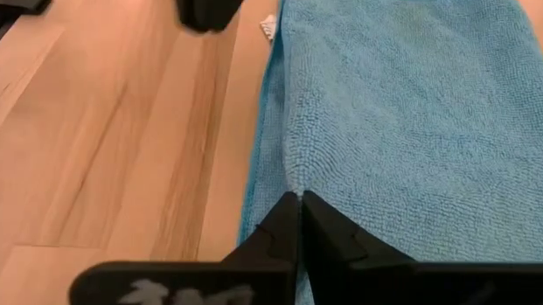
Which is closer: the spot at pixel (60, 176), the spot at pixel (162, 90)? The spot at pixel (60, 176).
Range to the spot at pixel (422, 142), in inches? 6.7 inches.
In this picture, how far from the camera is the spot at pixel (198, 273), in inches? 1.3 inches.
how far is it the spot at pixel (3, 206) to the spot at pixel (422, 142)
Give it in inches. 9.4 inches.
As seen in the photo, which lies farther from the camera: the spot at pixel (78, 116) or the spot at pixel (3, 206)? The spot at pixel (78, 116).
Based on this photo, what's the distance between the spot at pixel (78, 116) and the spot at pixel (162, 90), in inches? 2.2 inches.
how far is it the spot at pixel (60, 176) to the spot at pixel (268, 169)
Give it in inches. 4.7 inches.
Find the distance between the spot at pixel (268, 169) and the camera. Give it in inches. 6.3 inches.
